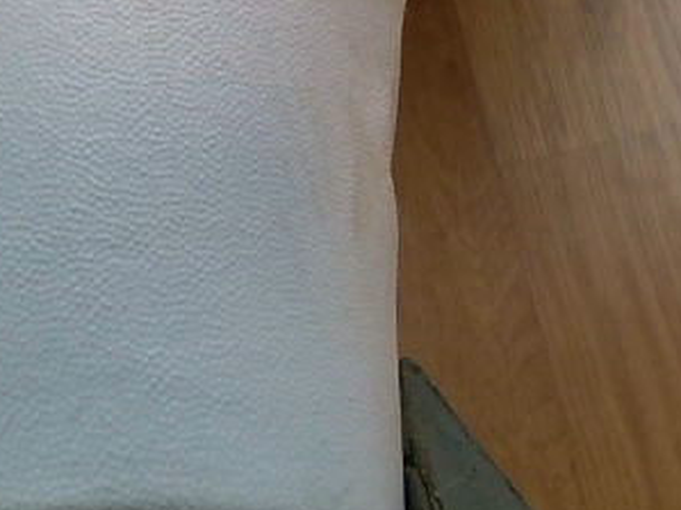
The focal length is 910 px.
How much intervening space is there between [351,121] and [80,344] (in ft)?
0.105

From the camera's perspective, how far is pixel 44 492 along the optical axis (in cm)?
6.5

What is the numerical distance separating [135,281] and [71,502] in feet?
0.055

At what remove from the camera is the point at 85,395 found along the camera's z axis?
0.068 m

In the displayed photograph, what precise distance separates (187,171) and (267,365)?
17 millimetres

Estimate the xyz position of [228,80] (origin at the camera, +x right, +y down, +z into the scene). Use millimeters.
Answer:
(-10, -15, 78)

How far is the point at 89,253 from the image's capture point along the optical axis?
71mm

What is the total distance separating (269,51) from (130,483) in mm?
38

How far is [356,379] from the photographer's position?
0.077m

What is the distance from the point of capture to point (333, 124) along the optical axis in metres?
0.082

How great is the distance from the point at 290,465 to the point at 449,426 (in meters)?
0.020

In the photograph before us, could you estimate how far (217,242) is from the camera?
0.241 feet

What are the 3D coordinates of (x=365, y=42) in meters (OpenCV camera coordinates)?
(0.002, -0.021, 0.087)

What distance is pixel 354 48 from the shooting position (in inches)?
3.38

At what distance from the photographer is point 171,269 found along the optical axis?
7.2cm

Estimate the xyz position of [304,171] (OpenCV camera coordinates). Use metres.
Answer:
(-0.003, -0.007, 0.079)

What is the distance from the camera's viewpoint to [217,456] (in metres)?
0.068
